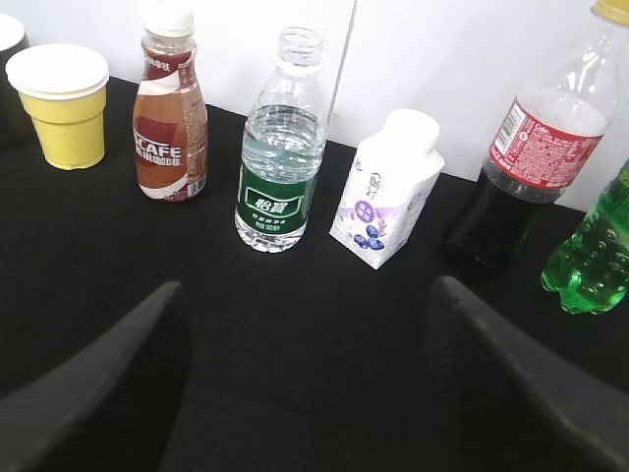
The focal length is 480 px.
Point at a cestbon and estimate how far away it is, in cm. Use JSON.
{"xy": [280, 147], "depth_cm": 32.5}
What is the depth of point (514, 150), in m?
0.33
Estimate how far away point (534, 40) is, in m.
0.43
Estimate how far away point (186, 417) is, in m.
0.28
